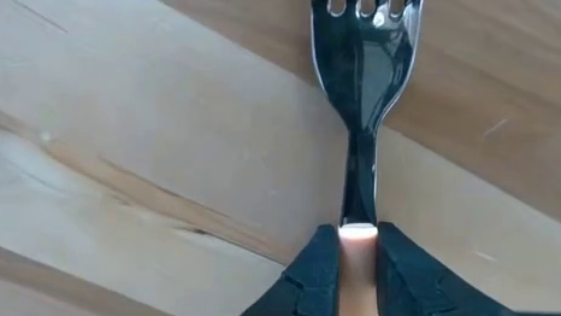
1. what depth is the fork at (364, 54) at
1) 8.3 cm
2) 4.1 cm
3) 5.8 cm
1) 8.3 cm
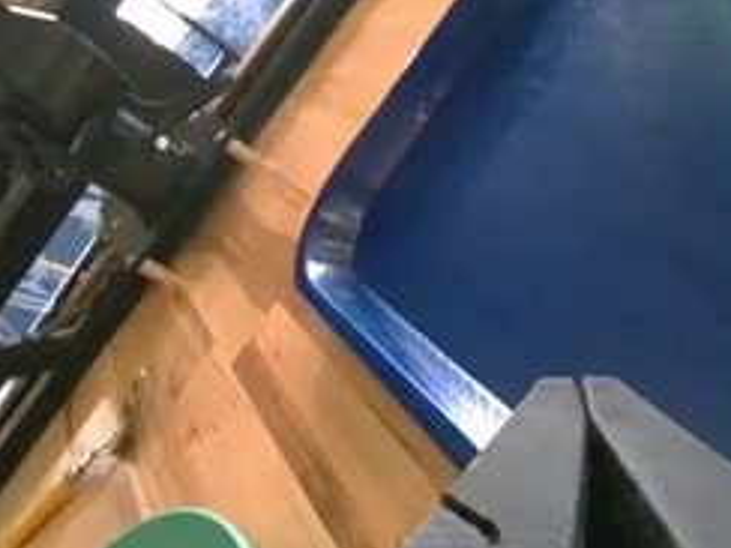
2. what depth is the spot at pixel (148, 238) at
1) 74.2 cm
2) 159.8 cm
1) 74.2 cm
